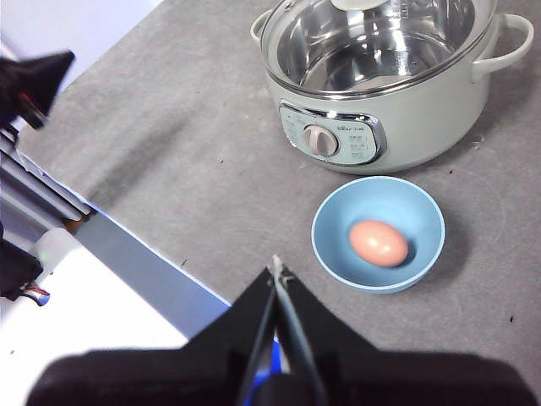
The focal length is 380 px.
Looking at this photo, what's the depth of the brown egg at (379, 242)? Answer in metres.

0.366m.

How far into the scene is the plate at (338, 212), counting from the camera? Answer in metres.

0.401m.

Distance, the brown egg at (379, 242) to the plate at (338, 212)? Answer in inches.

2.2in.

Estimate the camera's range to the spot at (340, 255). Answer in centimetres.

39.3cm.

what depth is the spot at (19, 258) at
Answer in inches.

21.1in.

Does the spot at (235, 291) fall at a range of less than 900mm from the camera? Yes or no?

Yes.

